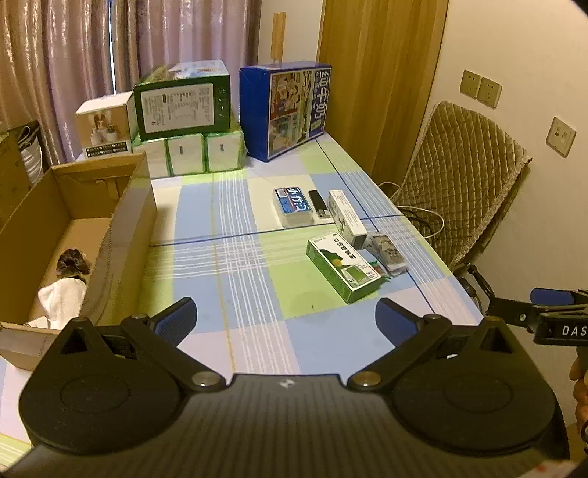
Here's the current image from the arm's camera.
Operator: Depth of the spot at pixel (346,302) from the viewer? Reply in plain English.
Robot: Approximately 38 centimeters.
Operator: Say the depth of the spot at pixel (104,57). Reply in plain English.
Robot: Close to 100 centimeters.
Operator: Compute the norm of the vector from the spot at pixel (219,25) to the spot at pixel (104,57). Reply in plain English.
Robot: About 67 centimeters, straight-line.
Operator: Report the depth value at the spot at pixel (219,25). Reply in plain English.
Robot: It's about 116 centimeters away.
